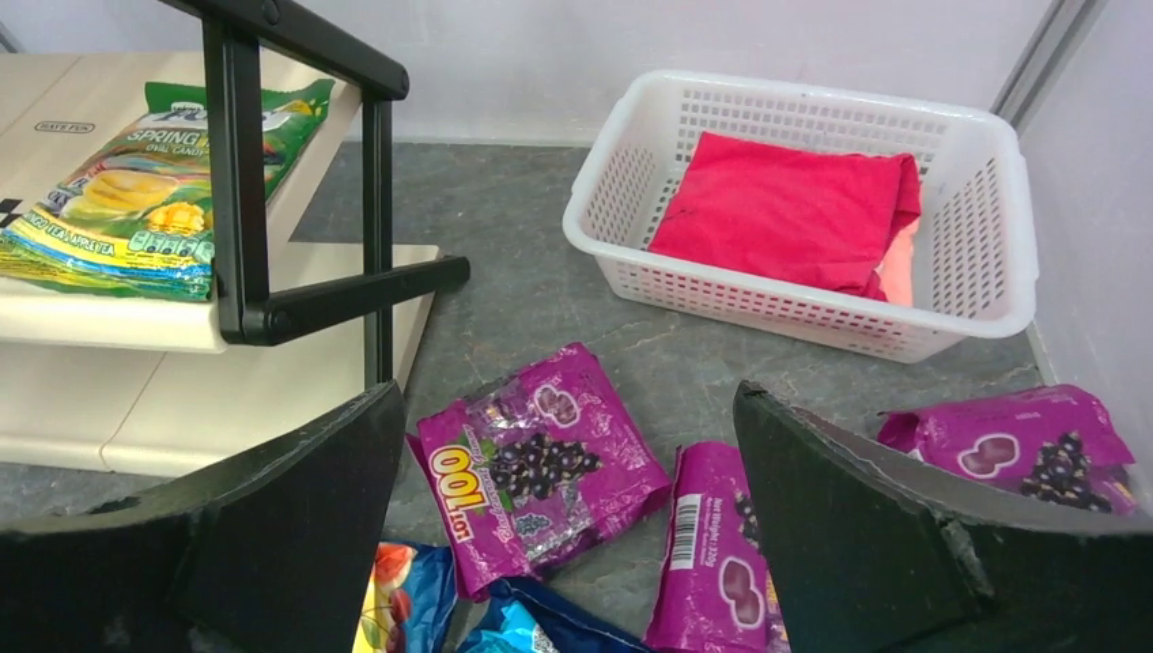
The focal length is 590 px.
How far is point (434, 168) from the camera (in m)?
0.701
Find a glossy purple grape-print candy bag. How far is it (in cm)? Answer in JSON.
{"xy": [1031, 441], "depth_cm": 37.9}
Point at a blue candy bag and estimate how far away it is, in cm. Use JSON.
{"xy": [530, 625], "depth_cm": 35.7}
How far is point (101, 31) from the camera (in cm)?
68.8
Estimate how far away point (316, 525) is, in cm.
9.8
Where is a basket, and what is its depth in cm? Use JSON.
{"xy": [974, 244], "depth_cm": 47.9}
